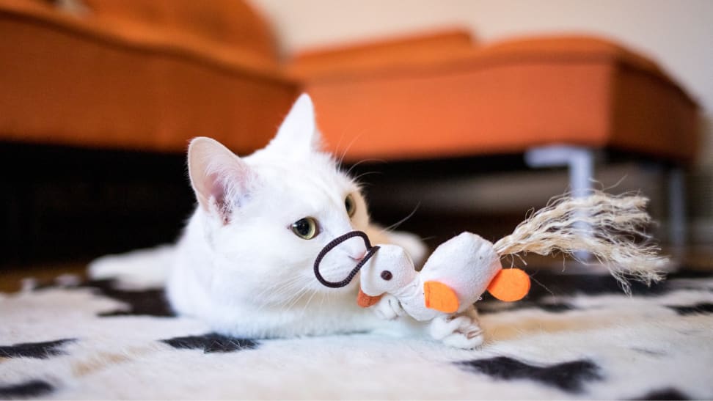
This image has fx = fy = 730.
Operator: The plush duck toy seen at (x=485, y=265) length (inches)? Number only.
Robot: 8.2
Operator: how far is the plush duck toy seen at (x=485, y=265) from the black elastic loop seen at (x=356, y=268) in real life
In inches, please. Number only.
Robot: 3.2
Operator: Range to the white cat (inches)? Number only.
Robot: 19.3
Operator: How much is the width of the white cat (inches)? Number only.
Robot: 6.8
